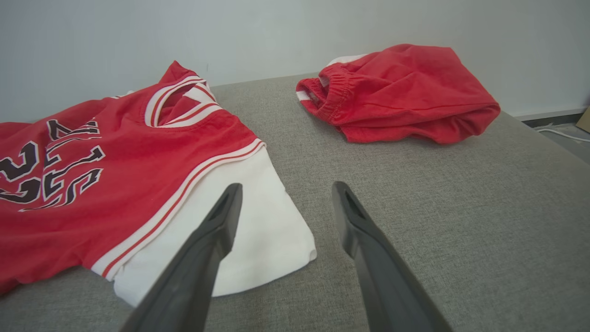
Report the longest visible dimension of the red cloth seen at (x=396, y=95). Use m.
About 0.192 meters
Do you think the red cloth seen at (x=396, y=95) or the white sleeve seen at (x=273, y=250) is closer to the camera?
The white sleeve
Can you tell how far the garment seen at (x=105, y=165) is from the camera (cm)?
About 20.7 centimeters
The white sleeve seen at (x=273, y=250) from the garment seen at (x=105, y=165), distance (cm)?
About 18.2 centimeters
